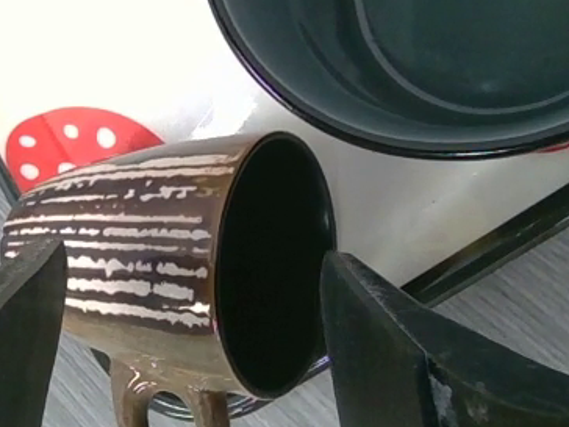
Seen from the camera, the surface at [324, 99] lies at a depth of 4.8 inches.
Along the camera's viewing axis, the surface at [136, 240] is 6.2 inches out.
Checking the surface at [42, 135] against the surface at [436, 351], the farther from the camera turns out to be the surface at [42, 135].
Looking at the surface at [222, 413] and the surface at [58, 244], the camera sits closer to the surface at [58, 244].
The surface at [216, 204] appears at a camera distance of 5.8 inches.
